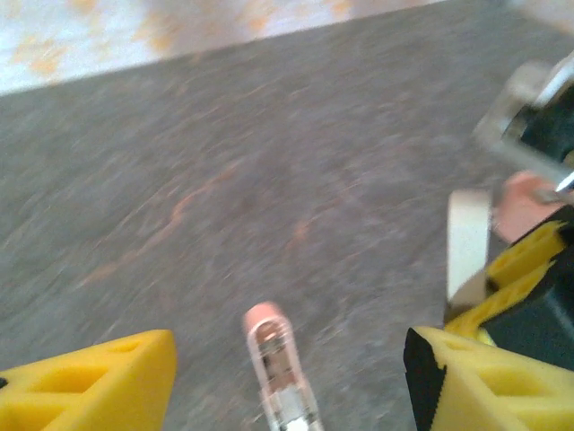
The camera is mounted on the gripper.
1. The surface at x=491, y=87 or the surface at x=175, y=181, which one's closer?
surface at x=175, y=181
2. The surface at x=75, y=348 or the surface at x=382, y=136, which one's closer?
surface at x=75, y=348
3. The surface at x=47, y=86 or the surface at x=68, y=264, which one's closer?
surface at x=68, y=264
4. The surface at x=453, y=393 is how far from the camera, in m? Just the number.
0.065
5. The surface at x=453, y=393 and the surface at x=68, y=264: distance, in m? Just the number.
0.303
